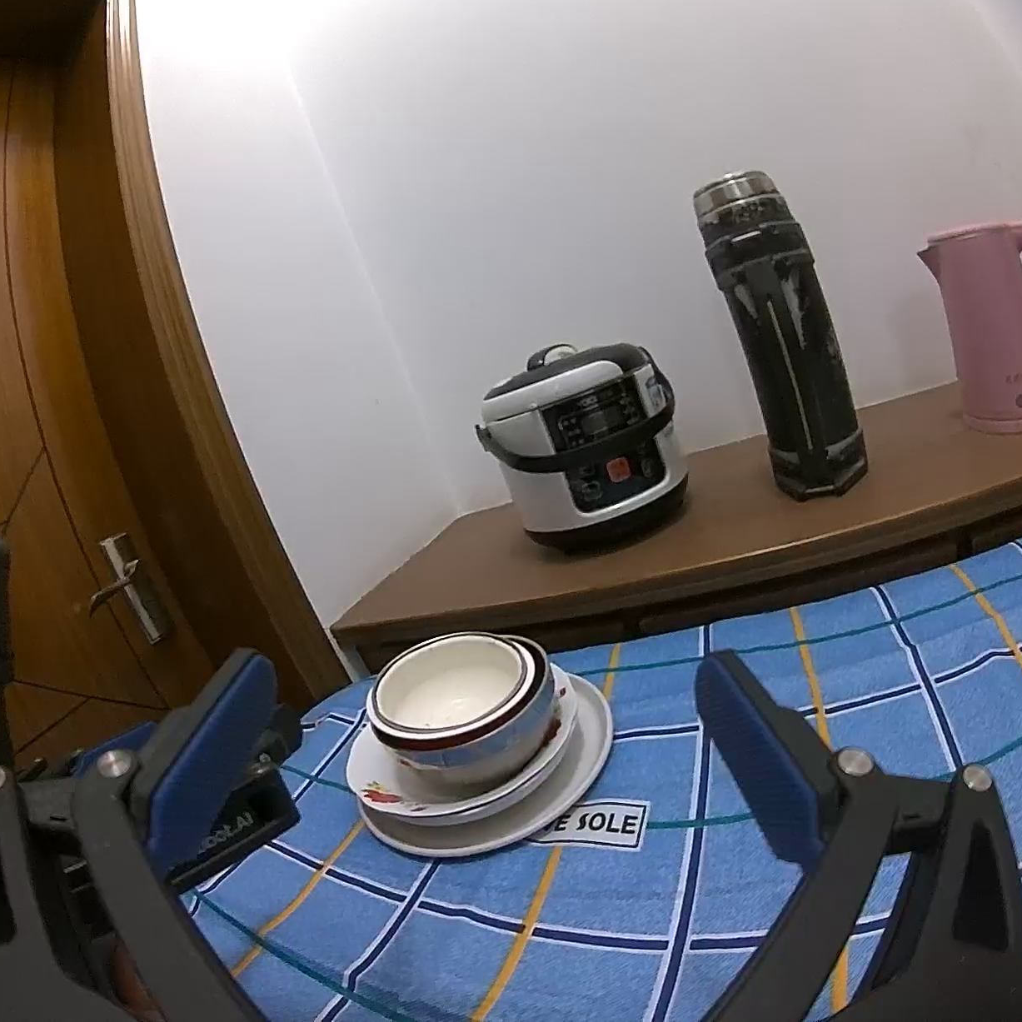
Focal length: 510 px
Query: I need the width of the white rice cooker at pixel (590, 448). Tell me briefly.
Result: Best guess: 20.6 cm.
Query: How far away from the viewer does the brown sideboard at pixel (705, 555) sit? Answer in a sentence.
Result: It's about 43.2 cm away.
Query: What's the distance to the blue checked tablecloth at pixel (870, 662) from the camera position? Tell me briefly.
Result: 26.4 cm or so.
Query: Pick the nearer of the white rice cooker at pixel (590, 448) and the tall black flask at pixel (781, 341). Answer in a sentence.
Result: The tall black flask is closer.
